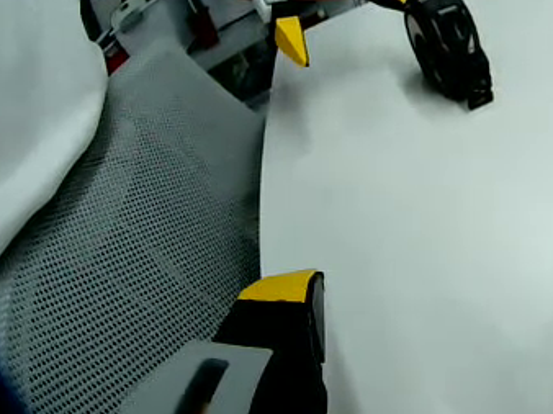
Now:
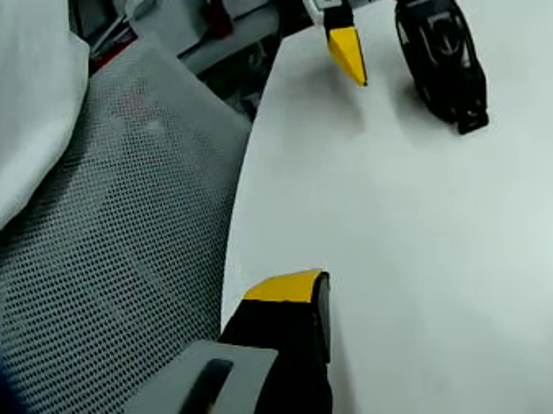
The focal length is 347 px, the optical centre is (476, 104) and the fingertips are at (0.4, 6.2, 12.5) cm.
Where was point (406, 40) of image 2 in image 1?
[418, 31]
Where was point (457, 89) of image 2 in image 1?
[464, 72]
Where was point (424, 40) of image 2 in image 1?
[436, 30]
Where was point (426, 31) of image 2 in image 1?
[437, 23]
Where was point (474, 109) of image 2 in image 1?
[480, 88]
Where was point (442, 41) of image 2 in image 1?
[453, 30]
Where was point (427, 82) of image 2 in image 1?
[439, 67]
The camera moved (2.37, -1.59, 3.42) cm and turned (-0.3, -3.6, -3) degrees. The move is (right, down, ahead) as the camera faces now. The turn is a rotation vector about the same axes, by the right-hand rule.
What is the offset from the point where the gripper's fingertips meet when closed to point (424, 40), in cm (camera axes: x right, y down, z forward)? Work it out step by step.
In image 1: (436, 30)
Lens distortion: small
Without the rotation = (436, 30) rotated by (0.3, 3.6, 3) degrees = (462, 27)
Parallax in x = 462 - 424 = 38 px
Pixels from centre = 462 - 476 = -14 px
Depth = (focal length × move right - pixels from centre × move ahead) / parallax = (347 × 2.37 - (-14) × 3.42) / 38 = (822.39 - (-47.88)) / 38 = 870.27 / 38 = 22.9 cm
Right of the camera = (x - centre x) × depth / focal length = (424 - 476) × 22.9 / 347 = -3.4 cm
Down from the camera = (y - centre y) × depth / focal length = (40 - 104) × 22.9 / 347 = -4.2 cm
From the fingertips = (right, down, depth) - fingertips = (-3.4, -4.2, 22.9) - (0.4, 6.2, 12.5) = (-3.8, -10.4, 10.4) cm
If I closed now, would that point be between the fingertips? no
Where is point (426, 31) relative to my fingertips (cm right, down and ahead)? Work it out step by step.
In image 1: (437, 23)
Lens distortion: small
Without the rotation = (437, 23) rotated by (0.3, 3.6, 3) degrees = (463, 20)
Parallax in x = 463 - 426 = 37 px
Pixels from centre = 463 - 476 = -13 px
Depth = (focal length × move right - pixels from centre × move ahead) / parallax = (347 × 2.37 - (-13) × 3.42) / 37 = (822.39 - (-44.46)) / 37 = 866.85 / 37 = 23.4 cm
Right of the camera = (x - centre x) × depth / focal length = (426 - 476) × 23.4 / 347 = -3.4 cm
Down from the camera = (y - centre y) × depth / focal length = (31 - 104) × 23.4 / 347 = -4.9 cm
From the fingertips = (right, down, depth) - fingertips = (-3.4, -4.9, 23.4) - (0.4, 6.2, 12.5) = (-3.8, -11.1, 10.9) cm
If I closed now, would that point be between the fingertips? no
